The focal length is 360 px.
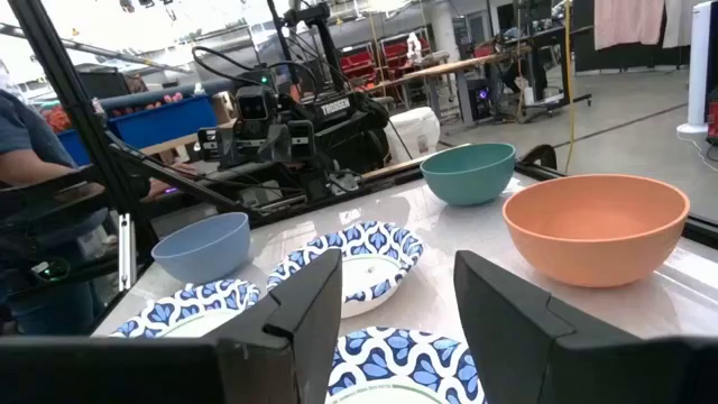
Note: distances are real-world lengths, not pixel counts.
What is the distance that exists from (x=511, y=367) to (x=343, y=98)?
79.7cm

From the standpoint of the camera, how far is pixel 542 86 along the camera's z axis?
12.082 feet

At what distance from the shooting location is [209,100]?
5.796 feet

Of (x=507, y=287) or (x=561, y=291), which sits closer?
(x=507, y=287)

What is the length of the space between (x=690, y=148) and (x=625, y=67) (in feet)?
9.149

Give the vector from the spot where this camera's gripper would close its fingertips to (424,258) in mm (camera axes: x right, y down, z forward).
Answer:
(77, 54, 373)

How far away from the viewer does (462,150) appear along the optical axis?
665mm

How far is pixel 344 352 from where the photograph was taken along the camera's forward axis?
291 millimetres

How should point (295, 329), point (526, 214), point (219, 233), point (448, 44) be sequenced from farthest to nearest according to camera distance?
point (448, 44) > point (219, 233) > point (526, 214) > point (295, 329)

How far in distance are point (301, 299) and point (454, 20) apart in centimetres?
467.9

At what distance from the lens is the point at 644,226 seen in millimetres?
346

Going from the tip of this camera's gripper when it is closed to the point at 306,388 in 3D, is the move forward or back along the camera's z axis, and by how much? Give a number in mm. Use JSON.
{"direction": "back", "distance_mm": 41}

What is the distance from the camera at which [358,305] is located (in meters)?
0.369

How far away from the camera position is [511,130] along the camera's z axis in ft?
11.850

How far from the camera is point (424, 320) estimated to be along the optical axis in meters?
0.368

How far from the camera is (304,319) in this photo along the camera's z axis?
0.065 metres

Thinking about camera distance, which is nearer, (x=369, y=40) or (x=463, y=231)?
(x=463, y=231)

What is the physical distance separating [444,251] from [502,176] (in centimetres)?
16.9

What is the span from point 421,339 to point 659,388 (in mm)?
258

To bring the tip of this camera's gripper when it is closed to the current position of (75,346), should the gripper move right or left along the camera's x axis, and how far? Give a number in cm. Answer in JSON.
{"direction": "left", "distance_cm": 3.8}

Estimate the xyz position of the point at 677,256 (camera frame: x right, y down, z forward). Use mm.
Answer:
(316, 52, 356)

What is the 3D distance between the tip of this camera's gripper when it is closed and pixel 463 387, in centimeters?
19.4

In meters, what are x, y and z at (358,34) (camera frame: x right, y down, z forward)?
(-0.005, -1.937, 4.125)

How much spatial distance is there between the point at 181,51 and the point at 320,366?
13.359 feet

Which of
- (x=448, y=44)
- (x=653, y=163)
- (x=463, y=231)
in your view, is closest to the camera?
(x=463, y=231)

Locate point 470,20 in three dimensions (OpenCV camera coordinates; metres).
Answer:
(1.283, -2.099, 4.129)

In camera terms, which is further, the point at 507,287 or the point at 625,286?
the point at 625,286
